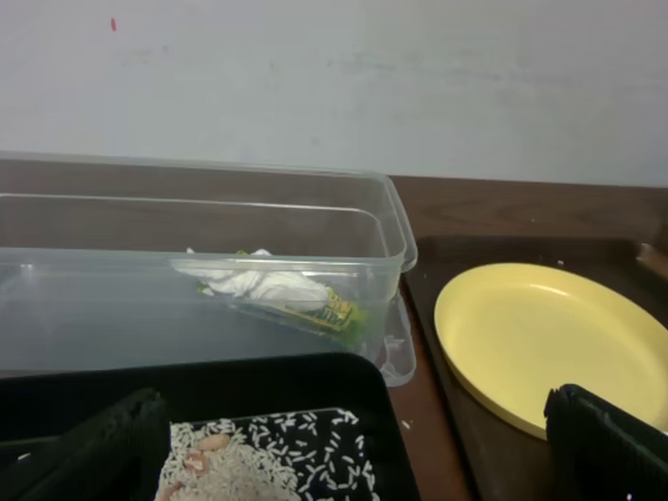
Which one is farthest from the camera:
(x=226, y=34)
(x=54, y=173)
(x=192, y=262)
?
(x=226, y=34)

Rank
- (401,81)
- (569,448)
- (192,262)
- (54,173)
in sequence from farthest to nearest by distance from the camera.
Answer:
(401,81), (54,173), (192,262), (569,448)

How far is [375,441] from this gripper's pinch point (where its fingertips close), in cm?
17.8

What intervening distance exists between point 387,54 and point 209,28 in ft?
0.67

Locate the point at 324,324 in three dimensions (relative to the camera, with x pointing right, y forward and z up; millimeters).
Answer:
(-5, 279, -46)

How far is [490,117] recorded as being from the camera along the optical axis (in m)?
0.57

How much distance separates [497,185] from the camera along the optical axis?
60.5 centimetres

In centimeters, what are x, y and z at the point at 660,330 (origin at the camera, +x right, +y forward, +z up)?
(25.1, 33.2, -6.1)

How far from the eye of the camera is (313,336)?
0.28m

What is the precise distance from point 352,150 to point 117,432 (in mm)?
536

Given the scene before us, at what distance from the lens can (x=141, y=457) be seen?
0.296 feet

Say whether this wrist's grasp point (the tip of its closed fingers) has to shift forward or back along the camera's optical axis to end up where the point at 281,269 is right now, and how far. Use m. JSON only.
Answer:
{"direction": "forward", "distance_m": 0.157}

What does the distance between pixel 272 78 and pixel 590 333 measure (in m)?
0.43

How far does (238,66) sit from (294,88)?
68 mm

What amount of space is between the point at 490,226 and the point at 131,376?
399mm

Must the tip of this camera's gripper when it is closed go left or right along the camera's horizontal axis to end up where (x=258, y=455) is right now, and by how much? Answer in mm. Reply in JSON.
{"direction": "left", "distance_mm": 46}

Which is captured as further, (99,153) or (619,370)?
(99,153)

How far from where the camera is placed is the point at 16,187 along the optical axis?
34.8 cm

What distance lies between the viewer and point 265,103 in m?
0.55

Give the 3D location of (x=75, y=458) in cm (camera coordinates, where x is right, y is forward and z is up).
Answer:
(-4.0, 7.2, -3.3)

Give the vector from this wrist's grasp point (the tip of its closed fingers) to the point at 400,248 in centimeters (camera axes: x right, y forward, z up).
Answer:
(3.7, 17.9, 3.5)

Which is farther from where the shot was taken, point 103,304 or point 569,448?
point 103,304

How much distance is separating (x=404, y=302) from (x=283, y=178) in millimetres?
143

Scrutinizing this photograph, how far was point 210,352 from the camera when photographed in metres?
0.29

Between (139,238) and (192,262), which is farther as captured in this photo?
(139,238)

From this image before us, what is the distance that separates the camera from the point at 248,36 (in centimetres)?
51.2

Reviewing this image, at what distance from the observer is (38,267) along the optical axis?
0.803 ft
